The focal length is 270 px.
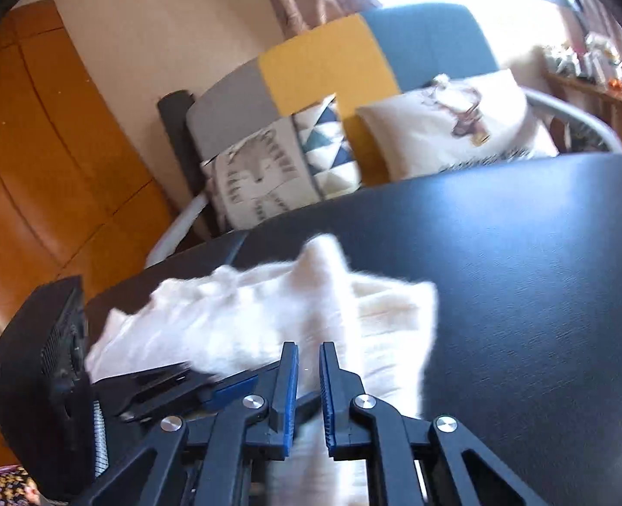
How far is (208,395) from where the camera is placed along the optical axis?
12.5cm

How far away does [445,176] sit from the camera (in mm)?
288

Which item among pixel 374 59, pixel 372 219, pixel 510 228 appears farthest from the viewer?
pixel 374 59

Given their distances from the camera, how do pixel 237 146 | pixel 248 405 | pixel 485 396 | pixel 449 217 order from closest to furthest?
pixel 248 405 → pixel 485 396 → pixel 449 217 → pixel 237 146

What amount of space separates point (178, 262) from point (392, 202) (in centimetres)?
38.6

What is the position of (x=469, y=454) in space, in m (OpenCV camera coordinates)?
(0.043, 0.052, 0.046)

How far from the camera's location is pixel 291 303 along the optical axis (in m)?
0.19

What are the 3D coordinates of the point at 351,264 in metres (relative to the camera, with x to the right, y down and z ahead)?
(0.037, 0.010, 0.244)

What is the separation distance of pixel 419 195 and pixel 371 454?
0.28 metres

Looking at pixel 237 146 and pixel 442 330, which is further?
pixel 237 146

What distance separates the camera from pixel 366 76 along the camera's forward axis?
667 mm

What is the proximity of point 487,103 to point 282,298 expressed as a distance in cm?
71.3

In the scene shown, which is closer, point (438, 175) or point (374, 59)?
point (438, 175)

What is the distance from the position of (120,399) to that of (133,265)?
1243 millimetres

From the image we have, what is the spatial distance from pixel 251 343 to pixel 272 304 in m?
0.04

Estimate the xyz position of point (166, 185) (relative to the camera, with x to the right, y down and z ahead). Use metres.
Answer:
(-0.819, -0.406, 1.339)

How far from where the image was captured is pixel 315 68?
694mm

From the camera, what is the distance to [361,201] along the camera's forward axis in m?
0.32

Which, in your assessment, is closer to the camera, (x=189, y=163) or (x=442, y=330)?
(x=442, y=330)

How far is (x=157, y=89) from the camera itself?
0.97m

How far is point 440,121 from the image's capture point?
54.8cm

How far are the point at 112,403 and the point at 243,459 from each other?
10.3 cm

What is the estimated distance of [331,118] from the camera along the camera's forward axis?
0.70 m
